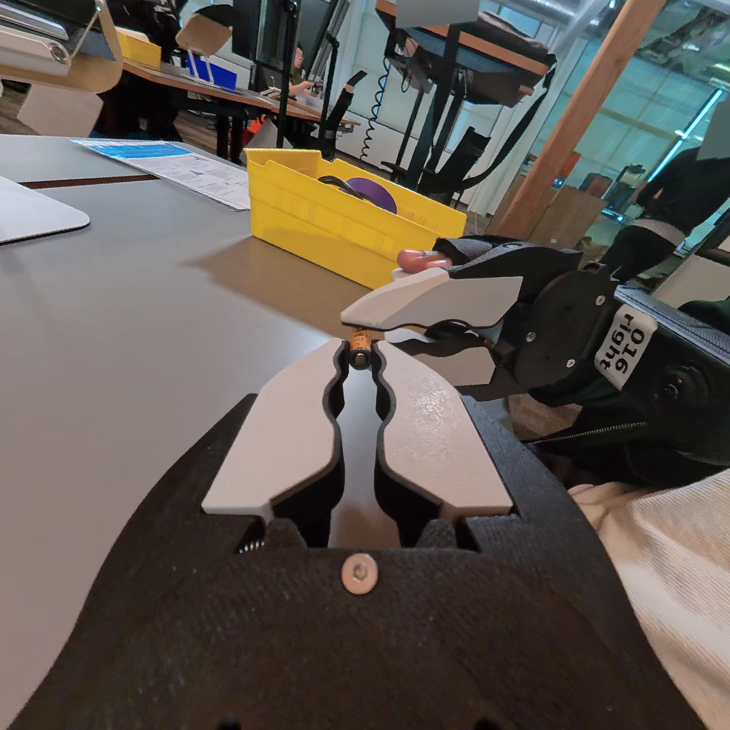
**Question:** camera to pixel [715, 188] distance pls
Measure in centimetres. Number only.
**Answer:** 182.3

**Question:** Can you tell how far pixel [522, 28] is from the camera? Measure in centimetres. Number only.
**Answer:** 465.5

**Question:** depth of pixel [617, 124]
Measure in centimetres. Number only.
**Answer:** 444.6

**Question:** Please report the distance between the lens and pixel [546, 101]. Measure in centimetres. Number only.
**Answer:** 416.8

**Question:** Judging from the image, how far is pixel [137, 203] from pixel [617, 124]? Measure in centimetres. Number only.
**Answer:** 654.0

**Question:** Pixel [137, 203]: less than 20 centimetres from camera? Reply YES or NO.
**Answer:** NO

